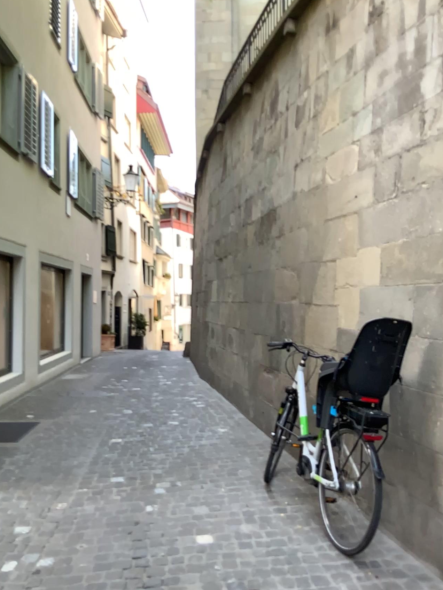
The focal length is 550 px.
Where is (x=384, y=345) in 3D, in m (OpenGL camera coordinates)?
(0.89, -0.28, -2.98)

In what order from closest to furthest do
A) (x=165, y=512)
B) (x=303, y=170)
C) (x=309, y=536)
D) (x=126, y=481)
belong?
(x=309, y=536) → (x=165, y=512) → (x=126, y=481) → (x=303, y=170)

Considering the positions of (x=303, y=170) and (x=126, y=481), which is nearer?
(x=126, y=481)

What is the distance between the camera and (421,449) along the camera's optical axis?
2981 mm

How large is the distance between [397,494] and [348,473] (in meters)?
0.30

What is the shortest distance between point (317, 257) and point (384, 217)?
3.53ft

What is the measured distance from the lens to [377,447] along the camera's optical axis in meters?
3.21

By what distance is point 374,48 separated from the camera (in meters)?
3.71

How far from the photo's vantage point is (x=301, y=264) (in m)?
4.82

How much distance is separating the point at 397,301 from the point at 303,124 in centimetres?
233

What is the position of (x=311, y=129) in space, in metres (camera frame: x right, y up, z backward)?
(0.78, 1.44, -4.75)

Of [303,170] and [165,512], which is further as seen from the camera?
[303,170]

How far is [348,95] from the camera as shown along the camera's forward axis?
13.3 feet

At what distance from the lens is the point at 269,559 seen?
9.85 ft

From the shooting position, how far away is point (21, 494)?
13.3 ft

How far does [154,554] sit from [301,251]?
2.75 m

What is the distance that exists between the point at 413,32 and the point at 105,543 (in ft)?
11.6

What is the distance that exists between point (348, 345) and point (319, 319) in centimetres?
61

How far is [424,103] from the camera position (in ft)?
10.2

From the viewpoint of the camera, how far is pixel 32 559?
10.2ft

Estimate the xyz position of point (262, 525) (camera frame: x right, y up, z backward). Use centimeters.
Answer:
(25, -144, -341)

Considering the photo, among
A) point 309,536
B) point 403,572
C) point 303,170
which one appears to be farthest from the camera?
point 303,170
